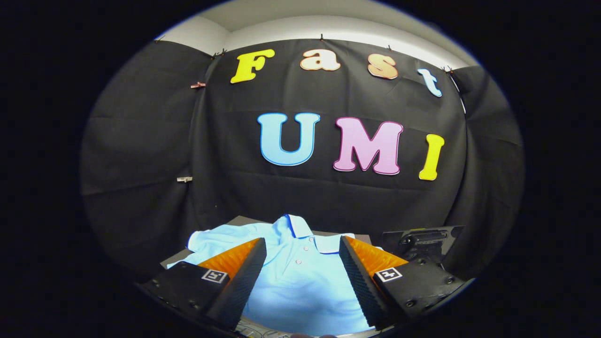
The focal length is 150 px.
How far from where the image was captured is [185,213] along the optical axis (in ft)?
2.54

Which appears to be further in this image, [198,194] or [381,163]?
[198,194]

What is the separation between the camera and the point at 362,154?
74.2 cm

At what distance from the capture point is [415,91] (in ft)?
2.00

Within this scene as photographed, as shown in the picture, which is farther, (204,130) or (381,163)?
(204,130)

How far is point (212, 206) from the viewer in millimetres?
920

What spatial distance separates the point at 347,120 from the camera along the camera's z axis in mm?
728

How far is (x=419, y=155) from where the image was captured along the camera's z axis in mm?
675

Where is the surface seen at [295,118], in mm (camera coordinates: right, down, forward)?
(-53, -330, 770)

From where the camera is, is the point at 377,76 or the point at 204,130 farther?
the point at 204,130

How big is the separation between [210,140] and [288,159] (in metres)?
0.59

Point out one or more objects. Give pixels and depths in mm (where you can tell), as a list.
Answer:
- dark table (244, 220)
- light blue polo shirt (300, 277): 167 mm

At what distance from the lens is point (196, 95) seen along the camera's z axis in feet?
2.35

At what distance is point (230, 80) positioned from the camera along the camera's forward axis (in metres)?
0.77

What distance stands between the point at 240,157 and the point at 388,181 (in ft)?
2.84

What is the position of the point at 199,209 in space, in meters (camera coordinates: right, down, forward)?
(-0.753, 0.310, 0.857)

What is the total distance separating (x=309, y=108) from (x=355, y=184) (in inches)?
20.81

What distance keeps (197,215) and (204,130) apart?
2.279 ft
